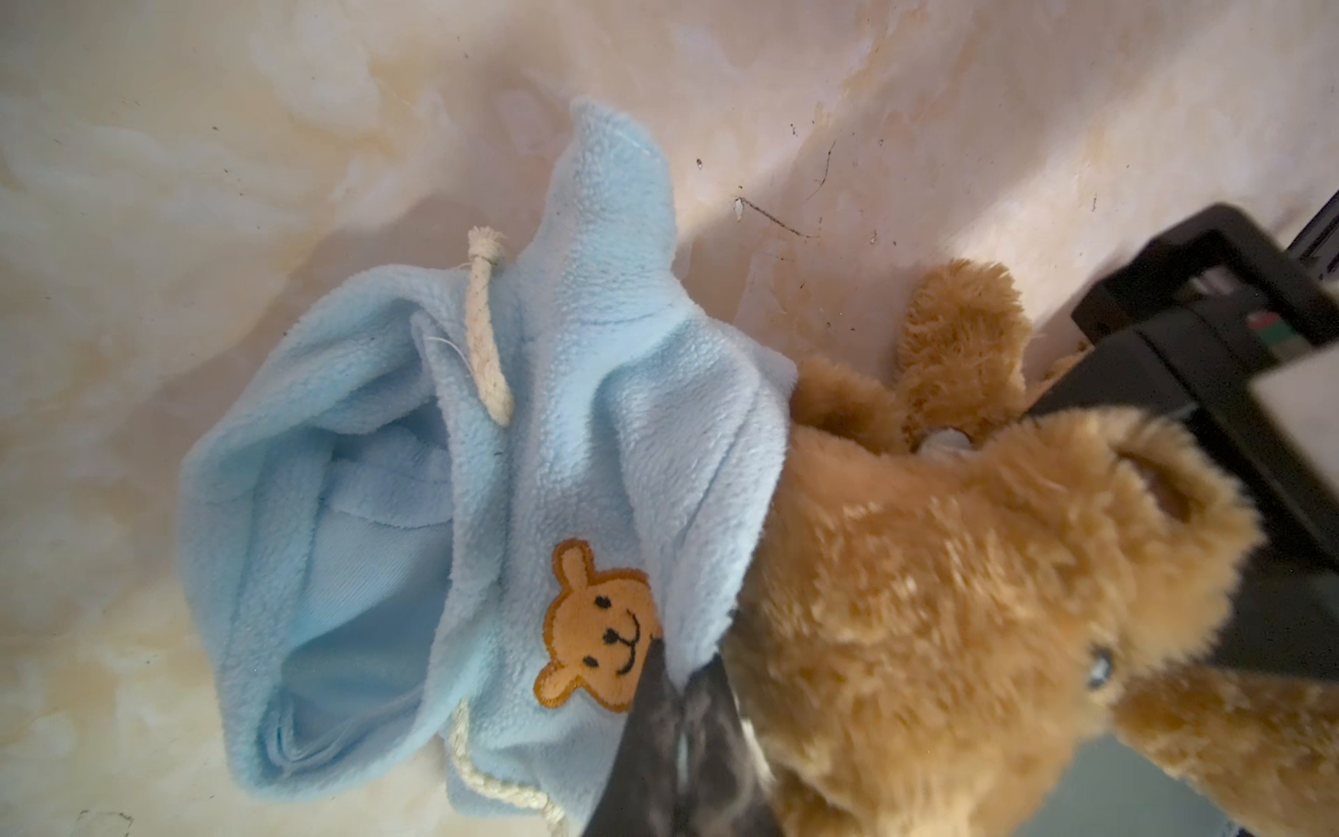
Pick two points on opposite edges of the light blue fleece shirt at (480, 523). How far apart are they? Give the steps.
True span: about 15.8 cm
Opposite edges: (260, 792), (678, 282)
Apparent span = sqrt((678 - 260)^2 + (792 - 282)^2) = 659 px
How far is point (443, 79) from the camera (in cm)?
13.5
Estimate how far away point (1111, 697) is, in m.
0.093
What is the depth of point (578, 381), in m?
0.101
